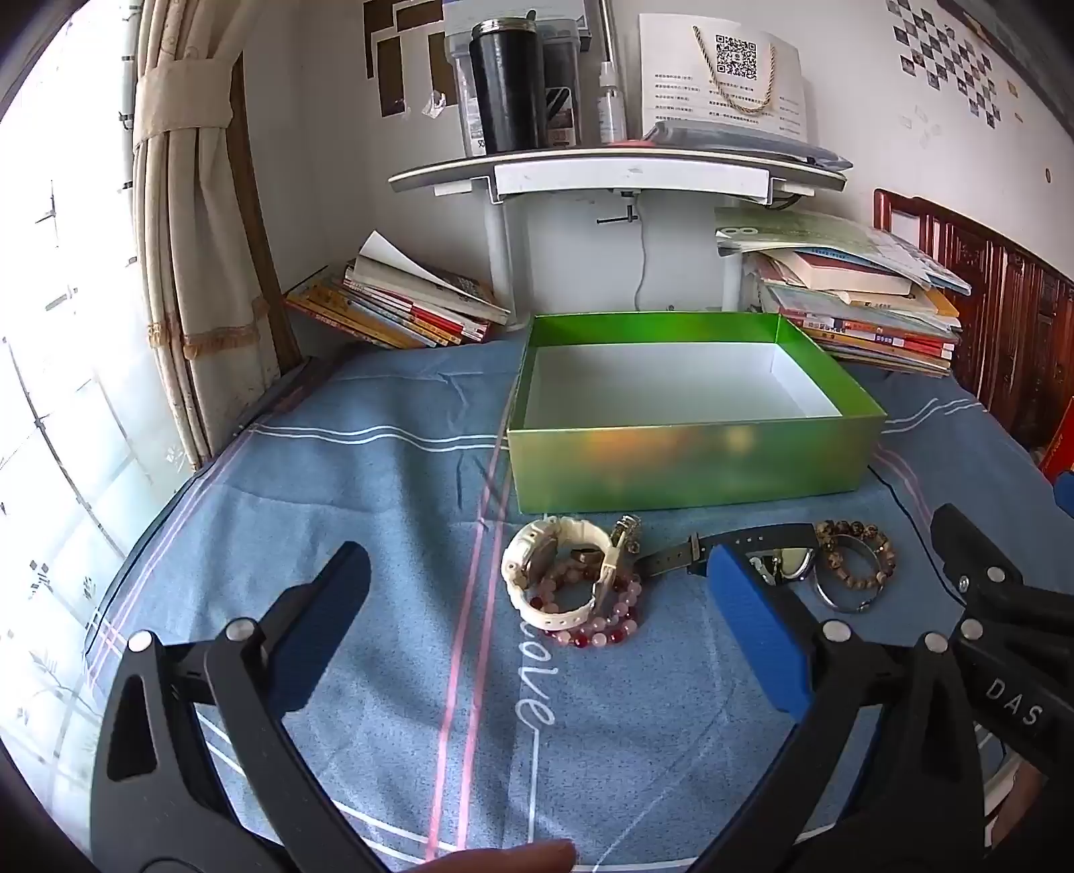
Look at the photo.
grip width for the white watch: 2.5 inches
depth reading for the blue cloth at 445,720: 6.6 inches
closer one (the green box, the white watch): the white watch
